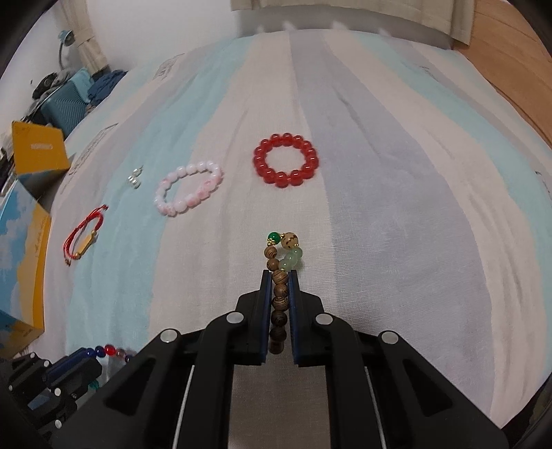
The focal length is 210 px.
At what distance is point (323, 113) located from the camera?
0.879 ft

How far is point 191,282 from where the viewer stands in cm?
15.1

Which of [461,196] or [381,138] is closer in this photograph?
[461,196]

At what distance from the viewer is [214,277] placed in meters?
0.15

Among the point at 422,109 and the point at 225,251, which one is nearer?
the point at 225,251

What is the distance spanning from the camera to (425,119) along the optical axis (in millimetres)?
258

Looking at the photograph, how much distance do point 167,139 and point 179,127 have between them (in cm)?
3.1

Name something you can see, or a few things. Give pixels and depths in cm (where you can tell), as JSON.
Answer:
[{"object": "pink-and-white marbled bead bracelet", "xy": [188, 190]}, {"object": "bed sheet", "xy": [378, 207], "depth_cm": 17.3}, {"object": "glossy red round-bead bracelet", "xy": [285, 164]}, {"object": "gold bar", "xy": [84, 236]}]

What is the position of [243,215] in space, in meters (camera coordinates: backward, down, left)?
(-0.180, -0.008, 0.033)

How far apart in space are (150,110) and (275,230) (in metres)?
0.46

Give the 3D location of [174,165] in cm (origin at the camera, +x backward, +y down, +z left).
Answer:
(-23.1, -7.4, 13.2)

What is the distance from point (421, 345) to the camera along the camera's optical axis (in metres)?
0.11

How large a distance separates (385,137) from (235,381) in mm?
291

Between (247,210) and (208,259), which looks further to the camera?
(247,210)

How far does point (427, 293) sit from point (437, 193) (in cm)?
10.9

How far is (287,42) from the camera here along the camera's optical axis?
1.883 ft

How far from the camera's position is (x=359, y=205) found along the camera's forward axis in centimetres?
17.6

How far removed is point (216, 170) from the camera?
0.20 meters
